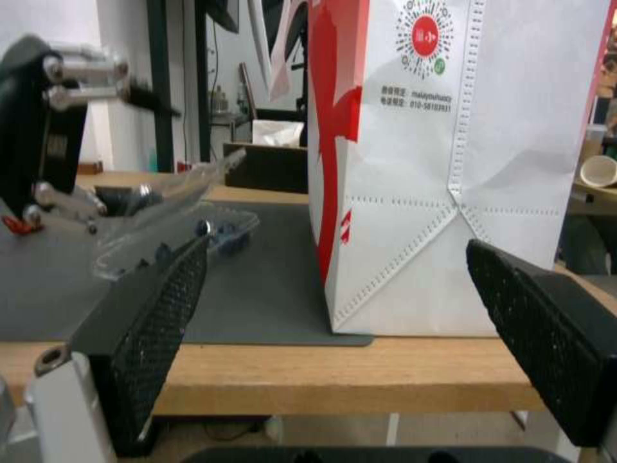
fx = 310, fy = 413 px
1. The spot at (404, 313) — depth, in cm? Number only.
27.4
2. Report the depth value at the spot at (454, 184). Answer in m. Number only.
0.252
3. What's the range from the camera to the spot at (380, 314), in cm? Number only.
27.3
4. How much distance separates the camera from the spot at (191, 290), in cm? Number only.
10.4
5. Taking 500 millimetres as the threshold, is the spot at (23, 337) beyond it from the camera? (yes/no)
no
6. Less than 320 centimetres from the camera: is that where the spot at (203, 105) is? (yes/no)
yes
